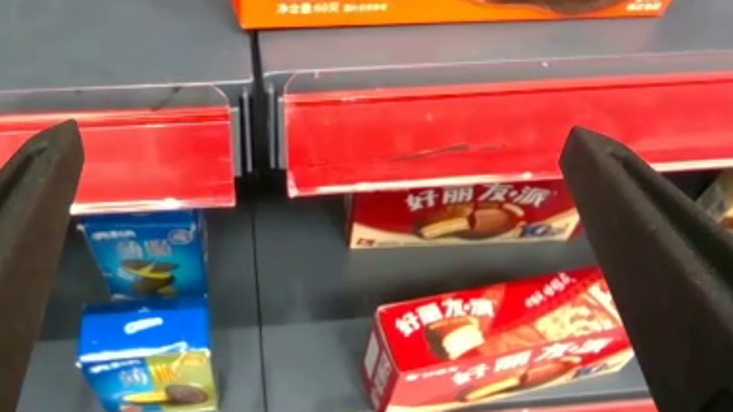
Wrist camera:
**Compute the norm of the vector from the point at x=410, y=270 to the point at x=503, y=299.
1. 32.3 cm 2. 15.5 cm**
2

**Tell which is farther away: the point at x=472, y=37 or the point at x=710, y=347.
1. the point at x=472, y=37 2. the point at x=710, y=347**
1

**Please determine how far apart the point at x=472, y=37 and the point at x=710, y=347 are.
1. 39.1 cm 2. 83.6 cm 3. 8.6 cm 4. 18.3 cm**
4

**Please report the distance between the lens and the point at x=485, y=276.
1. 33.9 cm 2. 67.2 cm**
2

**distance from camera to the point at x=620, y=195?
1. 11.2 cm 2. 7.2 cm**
1

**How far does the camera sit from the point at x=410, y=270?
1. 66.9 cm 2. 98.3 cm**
1

